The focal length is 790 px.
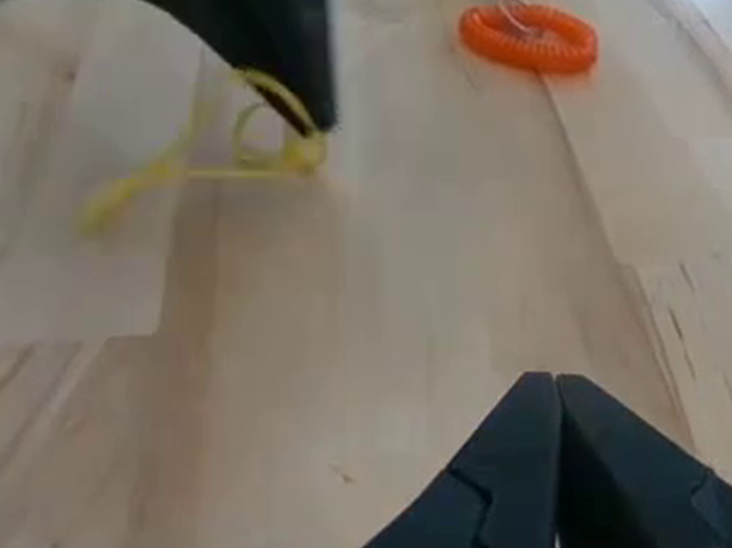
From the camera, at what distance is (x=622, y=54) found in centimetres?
33.4

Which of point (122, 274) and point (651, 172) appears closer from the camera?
point (122, 274)

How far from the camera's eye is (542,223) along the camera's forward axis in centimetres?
25.7

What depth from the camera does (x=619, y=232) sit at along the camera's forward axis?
0.825 ft

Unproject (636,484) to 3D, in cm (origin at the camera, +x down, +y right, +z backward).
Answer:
(1.9, 2.5, -6.9)

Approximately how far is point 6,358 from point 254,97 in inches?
5.35

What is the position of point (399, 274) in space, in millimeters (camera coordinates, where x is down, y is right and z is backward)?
(0, 11, -243)

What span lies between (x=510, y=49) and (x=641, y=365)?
16.5 cm

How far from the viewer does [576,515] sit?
0.084 metres

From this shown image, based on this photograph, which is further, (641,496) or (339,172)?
(339,172)

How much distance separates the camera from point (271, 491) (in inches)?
7.59

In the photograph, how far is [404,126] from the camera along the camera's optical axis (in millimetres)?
296

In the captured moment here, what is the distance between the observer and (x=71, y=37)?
34.6 centimetres

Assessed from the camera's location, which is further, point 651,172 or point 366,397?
point 651,172

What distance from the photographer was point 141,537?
187 millimetres

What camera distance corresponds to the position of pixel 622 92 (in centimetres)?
31.2

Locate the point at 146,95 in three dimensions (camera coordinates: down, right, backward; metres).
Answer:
(-0.068, -0.082, -0.315)

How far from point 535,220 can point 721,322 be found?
6.9cm

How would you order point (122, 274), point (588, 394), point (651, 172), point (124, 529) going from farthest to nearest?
point (651, 172) → point (122, 274) → point (124, 529) → point (588, 394)

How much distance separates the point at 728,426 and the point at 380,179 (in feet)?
0.460

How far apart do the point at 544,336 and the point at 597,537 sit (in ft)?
0.489

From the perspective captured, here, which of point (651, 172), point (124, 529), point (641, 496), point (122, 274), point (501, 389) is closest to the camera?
point (641, 496)

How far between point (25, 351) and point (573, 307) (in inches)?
6.04
